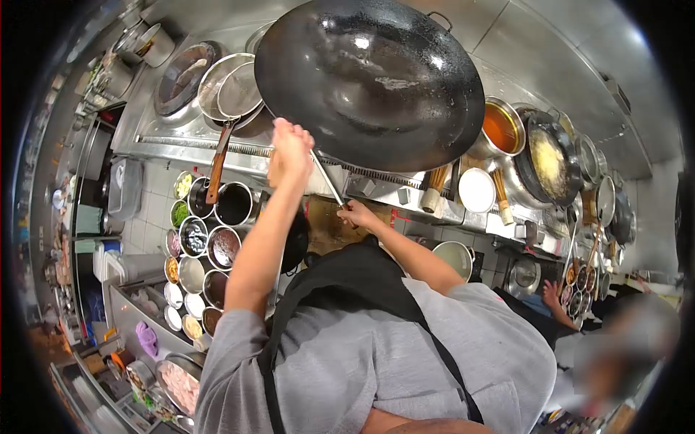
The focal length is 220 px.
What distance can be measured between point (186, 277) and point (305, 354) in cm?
81.1

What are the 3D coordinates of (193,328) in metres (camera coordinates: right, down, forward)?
(-0.688, 0.458, 0.697)

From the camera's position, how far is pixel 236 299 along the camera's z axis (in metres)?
0.33

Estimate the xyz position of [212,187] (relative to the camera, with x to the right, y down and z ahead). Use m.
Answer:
(-0.429, -0.105, 0.575)

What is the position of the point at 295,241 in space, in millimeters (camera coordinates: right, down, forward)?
(-380, 126, 1437)

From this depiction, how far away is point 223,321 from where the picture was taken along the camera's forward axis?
0.27 m

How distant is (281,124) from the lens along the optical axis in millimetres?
403

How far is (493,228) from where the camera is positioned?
2.650ft

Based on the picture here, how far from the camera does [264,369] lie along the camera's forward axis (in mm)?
179

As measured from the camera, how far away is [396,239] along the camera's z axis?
54.6cm

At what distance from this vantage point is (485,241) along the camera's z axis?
5.312ft

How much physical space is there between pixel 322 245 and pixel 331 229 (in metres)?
0.19

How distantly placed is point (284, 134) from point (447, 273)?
43.4 cm

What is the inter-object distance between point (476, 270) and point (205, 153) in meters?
2.00

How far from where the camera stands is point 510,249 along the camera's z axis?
1.48 m

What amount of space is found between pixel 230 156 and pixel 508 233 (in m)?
1.23

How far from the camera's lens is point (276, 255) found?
15.17 inches

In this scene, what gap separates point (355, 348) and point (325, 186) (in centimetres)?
62.2
